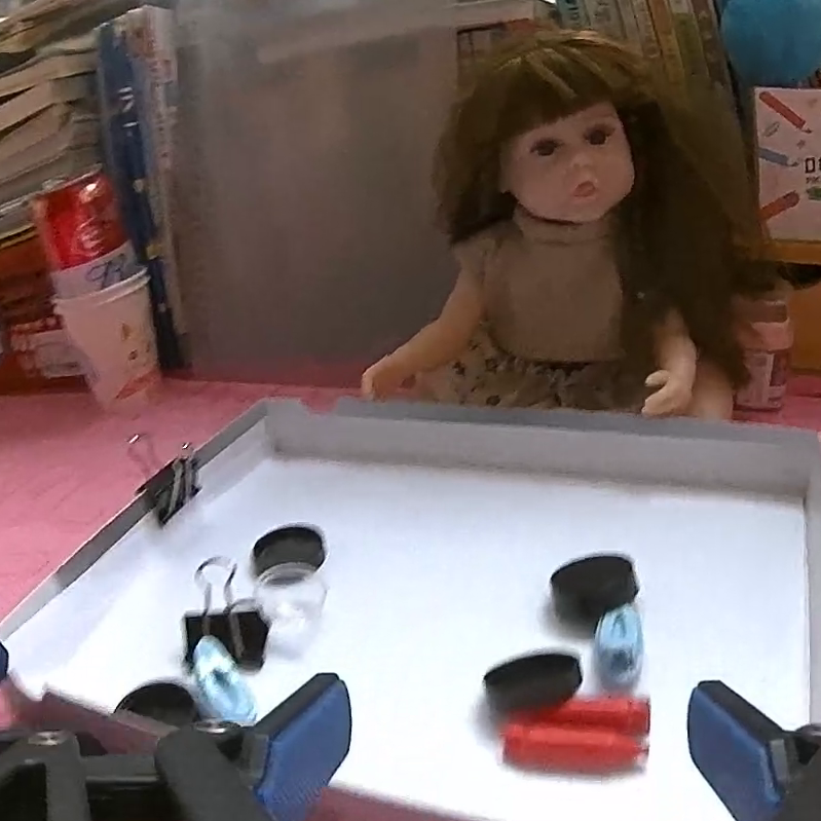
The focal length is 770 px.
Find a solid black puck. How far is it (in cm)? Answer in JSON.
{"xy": [532, 682], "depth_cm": 24.8}
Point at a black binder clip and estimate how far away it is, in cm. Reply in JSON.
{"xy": [235, 627], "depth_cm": 27.6}
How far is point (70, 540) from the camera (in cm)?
36.8
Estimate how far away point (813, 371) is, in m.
0.456
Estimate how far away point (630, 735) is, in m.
0.236
